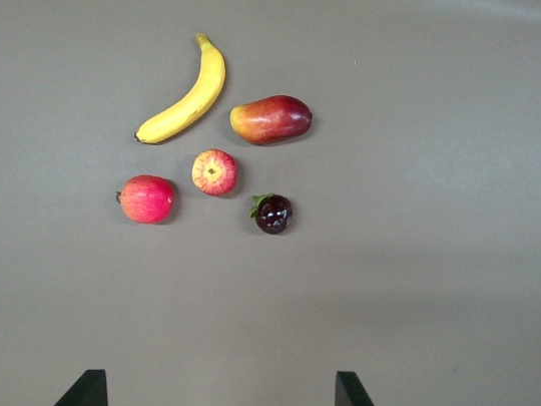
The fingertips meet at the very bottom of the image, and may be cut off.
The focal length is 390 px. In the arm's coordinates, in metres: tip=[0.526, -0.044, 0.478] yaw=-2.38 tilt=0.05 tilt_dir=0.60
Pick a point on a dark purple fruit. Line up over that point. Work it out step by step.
Dark purple fruit: pixel (274, 215)
Going straight down, the gripper lands at: (253, 258)
Gap right in the image ~ 0.034 m
Gap up in the image ~ 0.072 m
Image right, in the arm's axes = (cos(yaw), sin(yaw)) = (cos(-2.38), sin(-2.38)) = (-0.724, -0.690)
Image up, in the arm's axes = (-sin(yaw), cos(yaw)) = (0.690, -0.724)
Move = gap right * image right + gap up * image up = 0.034 * (-0.724, -0.690) + 0.072 * (0.690, -0.724) = (0.025, -0.076) m
Goal = tip + move = (0.526, -0.044) + (0.025, -0.076) = (0.551, -0.120) m
Distance to move = sqrt(0.025**2 + (-0.076)**2) = 0.080 m
Lined up before moving (within 0.02 m)? 0.080 >= 0.02, so no
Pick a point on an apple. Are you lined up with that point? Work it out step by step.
Apple: pixel (214, 172)
Going straight down, the gripper lands at: (253, 258)
Gap right in the image ~ -0.052 m
Gap up in the image ~ 0.135 m
Image right, in the arm's axes = (cos(yaw), sin(yaw)) = (cos(-2.38), sin(-2.38)) = (-0.724, -0.690)
Image up, in the arm's axes = (-sin(yaw), cos(yaw)) = (0.690, -0.724)
Move = gap right * image right + gap up * image up = -0.052 * (-0.724, -0.690) + 0.135 * (0.690, -0.724) = (0.131, -0.062) m
Goal = tip + move = (0.526, -0.044) + (0.131, -0.062) = (0.657, -0.106) m
Distance to move = sqrt(0.131**2 + (-0.062)**2) = 0.145 m
Lined up (within 0.02 m)? 0.145 >= 0.02, so no
